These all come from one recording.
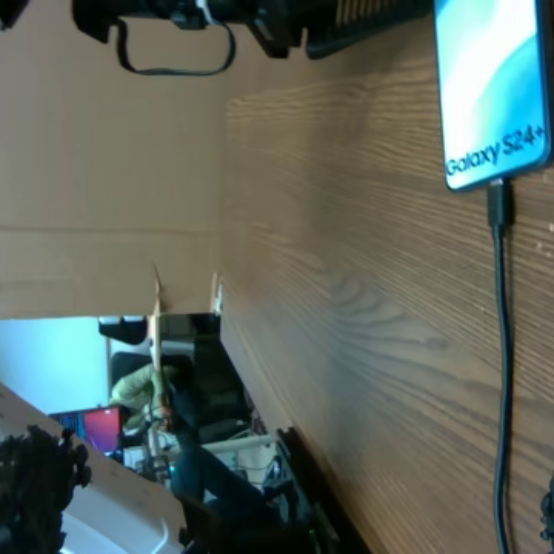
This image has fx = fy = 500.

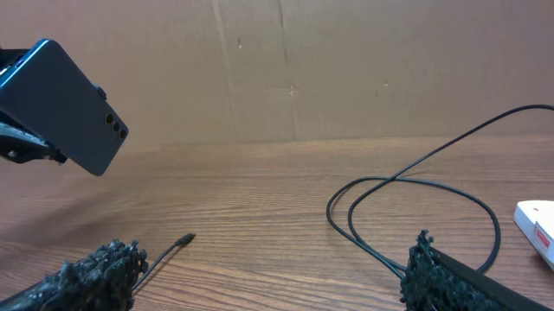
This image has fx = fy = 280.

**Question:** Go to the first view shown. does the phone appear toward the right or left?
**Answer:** right

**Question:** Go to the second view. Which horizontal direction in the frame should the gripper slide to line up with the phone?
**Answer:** left

